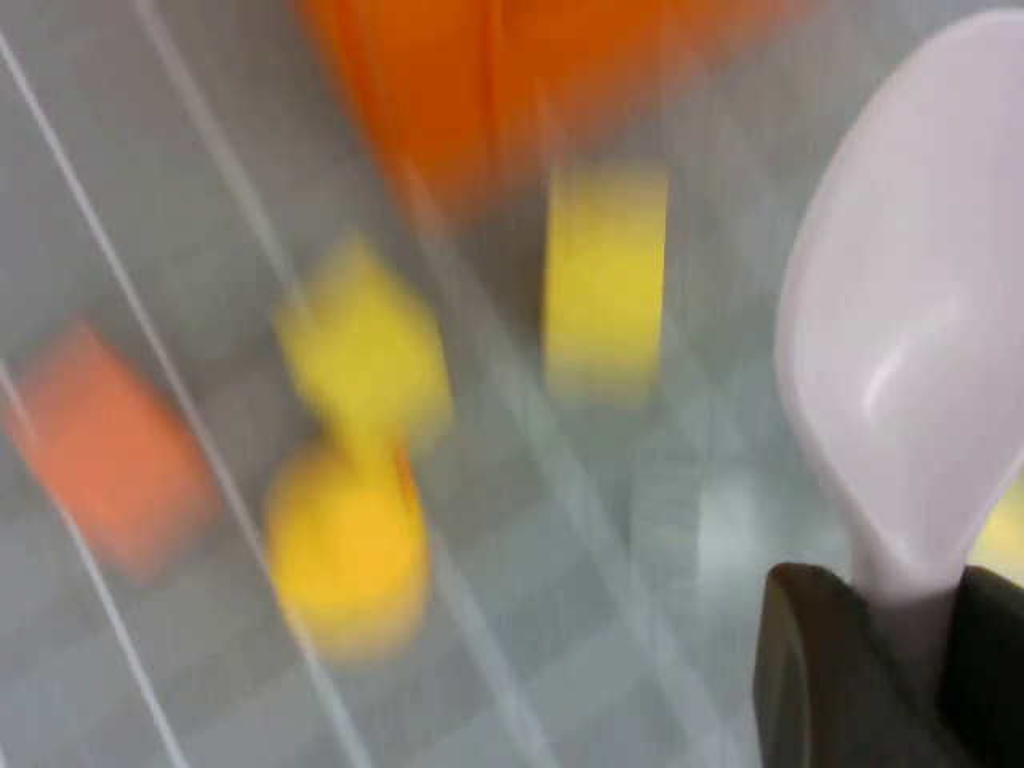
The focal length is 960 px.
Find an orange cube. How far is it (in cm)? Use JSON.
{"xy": [104, 447], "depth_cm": 30.1}
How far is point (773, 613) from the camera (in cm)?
10.8
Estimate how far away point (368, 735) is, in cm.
31.4
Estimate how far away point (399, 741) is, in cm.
31.3
